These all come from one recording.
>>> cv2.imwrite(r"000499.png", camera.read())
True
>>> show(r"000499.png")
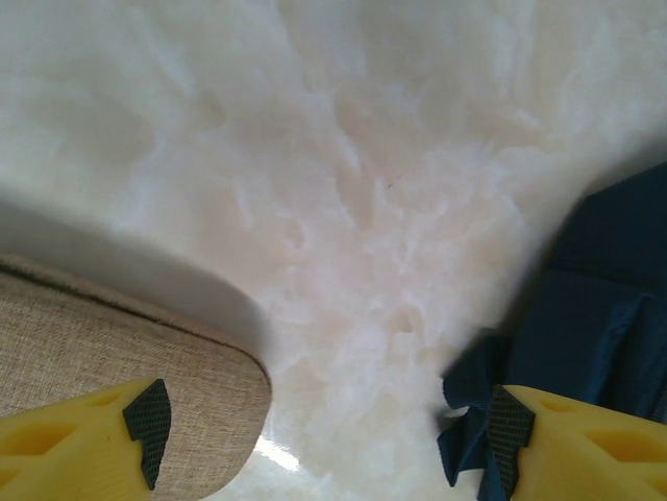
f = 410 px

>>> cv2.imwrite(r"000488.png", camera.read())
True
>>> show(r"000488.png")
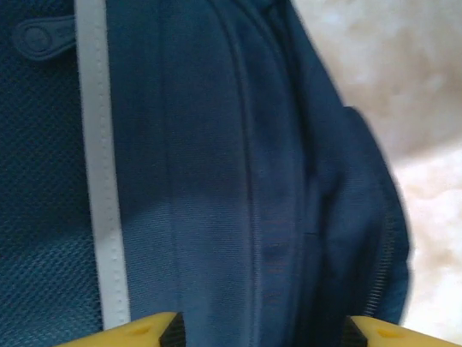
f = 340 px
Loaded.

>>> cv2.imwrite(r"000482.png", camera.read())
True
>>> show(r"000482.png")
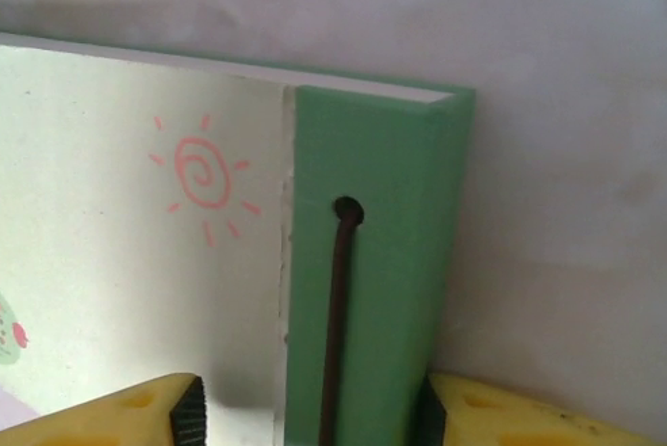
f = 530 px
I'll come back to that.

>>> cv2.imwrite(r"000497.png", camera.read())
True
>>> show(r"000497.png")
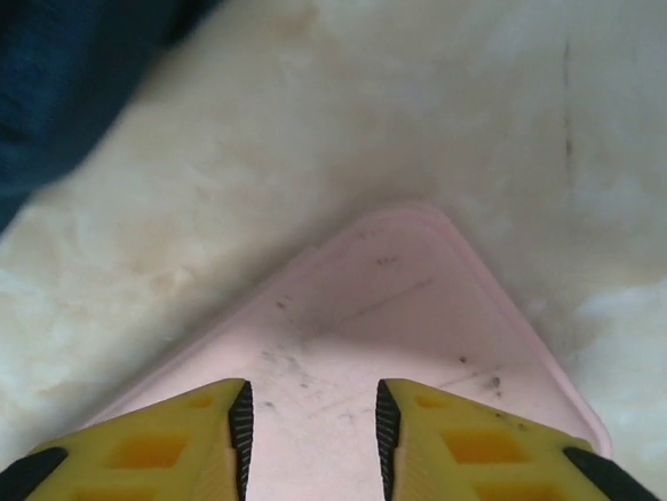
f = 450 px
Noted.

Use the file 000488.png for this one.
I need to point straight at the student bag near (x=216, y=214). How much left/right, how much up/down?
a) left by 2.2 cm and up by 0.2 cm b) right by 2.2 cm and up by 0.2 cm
a
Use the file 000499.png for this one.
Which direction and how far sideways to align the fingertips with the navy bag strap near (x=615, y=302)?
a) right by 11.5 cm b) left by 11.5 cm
a
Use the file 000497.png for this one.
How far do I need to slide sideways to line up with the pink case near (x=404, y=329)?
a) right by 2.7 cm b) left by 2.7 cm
a
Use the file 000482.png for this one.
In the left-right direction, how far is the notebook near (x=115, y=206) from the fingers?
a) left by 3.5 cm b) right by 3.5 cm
a
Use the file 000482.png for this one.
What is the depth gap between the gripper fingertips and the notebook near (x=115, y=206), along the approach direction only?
1.7 cm
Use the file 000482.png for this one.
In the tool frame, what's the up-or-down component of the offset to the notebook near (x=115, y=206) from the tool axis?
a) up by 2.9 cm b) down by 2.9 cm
a
